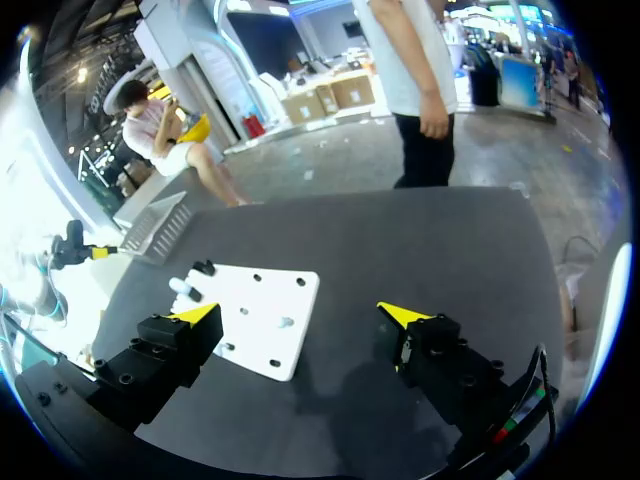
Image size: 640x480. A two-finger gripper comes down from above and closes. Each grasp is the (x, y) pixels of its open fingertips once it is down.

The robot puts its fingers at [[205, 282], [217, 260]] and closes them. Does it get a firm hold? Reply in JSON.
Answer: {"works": true}

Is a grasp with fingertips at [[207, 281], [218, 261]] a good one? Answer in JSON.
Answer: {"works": true}

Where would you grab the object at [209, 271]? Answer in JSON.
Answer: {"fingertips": [[201, 283], [212, 258]]}

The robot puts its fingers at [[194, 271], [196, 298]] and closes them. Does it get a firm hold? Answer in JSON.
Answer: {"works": false, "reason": "slips"}

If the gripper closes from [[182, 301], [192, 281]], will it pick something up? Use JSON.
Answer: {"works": true}

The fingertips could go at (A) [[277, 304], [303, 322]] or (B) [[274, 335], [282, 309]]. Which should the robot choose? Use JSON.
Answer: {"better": "B", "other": "slips"}

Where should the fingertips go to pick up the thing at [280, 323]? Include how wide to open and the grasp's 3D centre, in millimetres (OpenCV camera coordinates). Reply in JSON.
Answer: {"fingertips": [[270, 340], [296, 304]], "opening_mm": 62, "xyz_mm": [-33, 119, 266]}

